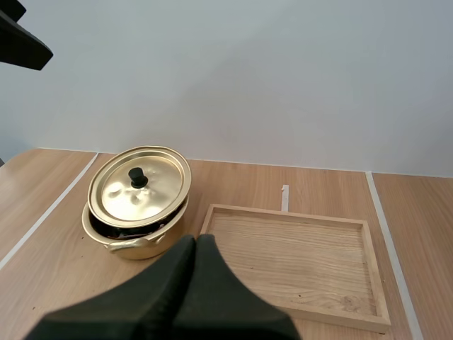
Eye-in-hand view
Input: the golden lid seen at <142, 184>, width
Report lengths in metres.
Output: Probably around 0.169m.
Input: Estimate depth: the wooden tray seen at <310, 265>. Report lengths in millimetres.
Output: 403mm, roughly.
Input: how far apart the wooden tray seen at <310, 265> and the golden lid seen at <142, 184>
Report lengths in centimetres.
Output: They're about 28.7cm apart.
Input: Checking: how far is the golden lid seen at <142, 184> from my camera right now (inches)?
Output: Depth: 17.5in.
